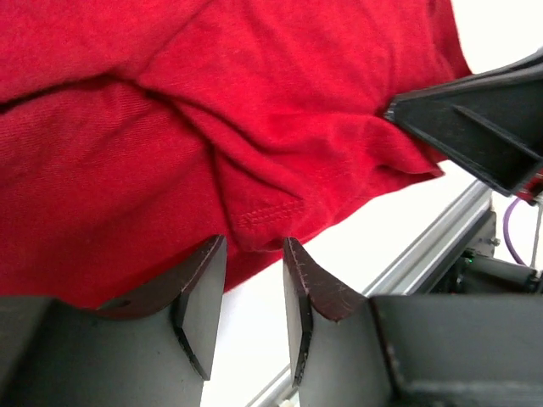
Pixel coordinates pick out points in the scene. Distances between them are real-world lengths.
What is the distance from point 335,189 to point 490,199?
1.015 feet

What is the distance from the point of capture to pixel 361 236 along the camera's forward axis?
0.759ft

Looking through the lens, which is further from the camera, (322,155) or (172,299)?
(322,155)

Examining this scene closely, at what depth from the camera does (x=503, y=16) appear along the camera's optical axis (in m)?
0.322

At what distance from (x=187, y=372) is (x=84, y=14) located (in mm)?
110

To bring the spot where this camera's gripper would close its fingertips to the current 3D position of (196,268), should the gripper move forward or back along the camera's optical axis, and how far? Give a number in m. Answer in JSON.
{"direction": "back", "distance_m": 0.040}

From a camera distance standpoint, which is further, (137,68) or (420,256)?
(420,256)

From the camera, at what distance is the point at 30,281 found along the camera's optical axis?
0.105 metres

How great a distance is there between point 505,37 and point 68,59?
0.407 metres

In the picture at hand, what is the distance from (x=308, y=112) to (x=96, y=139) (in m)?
0.096

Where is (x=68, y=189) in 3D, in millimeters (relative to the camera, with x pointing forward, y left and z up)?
(102, 61, 5)

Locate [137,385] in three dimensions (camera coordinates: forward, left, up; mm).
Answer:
(68, 26, -37)

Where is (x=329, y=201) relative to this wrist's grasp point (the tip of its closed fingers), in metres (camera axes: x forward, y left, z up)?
(0.021, -0.038, 0.019)

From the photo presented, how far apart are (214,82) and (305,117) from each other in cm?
5.1

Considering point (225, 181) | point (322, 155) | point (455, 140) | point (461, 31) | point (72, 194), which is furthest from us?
point (461, 31)

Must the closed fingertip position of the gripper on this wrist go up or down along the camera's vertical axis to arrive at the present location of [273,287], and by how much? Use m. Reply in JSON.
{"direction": "down", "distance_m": 0.028}

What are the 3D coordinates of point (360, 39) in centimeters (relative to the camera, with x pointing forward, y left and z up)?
(17.6, -5.1, 8.9)

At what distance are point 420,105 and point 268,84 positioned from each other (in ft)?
0.327

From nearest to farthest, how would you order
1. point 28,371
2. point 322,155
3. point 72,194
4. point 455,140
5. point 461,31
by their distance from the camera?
point 28,371
point 72,194
point 322,155
point 455,140
point 461,31

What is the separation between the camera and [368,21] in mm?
179

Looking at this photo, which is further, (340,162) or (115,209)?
(340,162)

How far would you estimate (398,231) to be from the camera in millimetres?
265

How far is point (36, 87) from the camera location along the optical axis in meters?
0.088

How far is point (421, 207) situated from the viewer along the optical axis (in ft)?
0.929

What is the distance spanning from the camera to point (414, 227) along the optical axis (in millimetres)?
282

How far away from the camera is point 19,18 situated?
0.084m

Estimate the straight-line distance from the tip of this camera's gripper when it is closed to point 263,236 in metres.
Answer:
0.006
